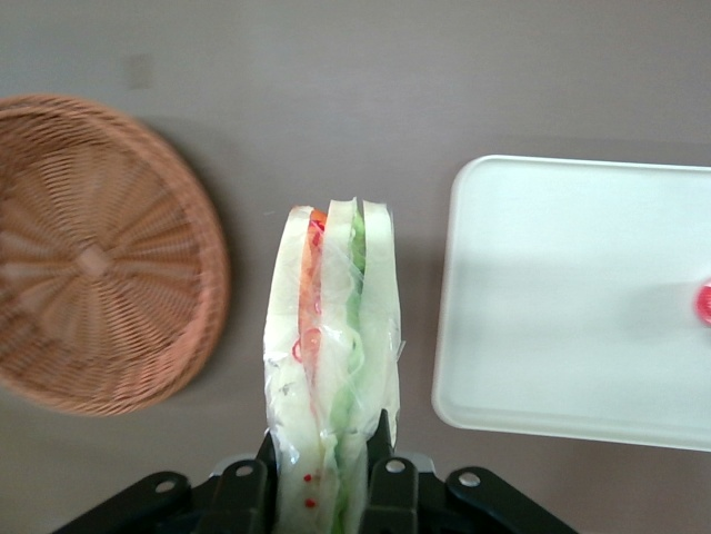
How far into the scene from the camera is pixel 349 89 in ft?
1.258

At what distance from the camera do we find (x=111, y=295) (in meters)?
0.431

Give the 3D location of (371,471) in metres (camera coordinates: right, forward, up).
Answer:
(0.003, 0.112, -0.052)

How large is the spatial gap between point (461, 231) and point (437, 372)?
5.53 inches

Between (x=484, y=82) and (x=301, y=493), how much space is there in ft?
1.194

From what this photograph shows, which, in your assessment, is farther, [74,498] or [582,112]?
[74,498]

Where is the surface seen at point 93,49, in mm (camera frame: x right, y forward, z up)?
(-246, 397, 207)

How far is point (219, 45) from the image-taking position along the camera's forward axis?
0.386 meters

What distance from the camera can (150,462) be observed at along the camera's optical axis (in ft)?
1.598

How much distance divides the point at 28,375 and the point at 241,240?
0.823 ft

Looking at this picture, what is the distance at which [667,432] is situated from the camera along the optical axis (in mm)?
422

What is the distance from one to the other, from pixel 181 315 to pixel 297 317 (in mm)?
333

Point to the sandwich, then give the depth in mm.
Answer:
(330, 367), 126 mm

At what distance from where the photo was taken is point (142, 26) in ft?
1.277

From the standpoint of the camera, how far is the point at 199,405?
464 mm

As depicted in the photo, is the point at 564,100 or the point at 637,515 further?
the point at 637,515

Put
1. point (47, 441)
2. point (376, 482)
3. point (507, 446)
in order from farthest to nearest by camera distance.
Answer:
point (47, 441)
point (507, 446)
point (376, 482)

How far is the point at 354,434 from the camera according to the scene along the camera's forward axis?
0.120 meters
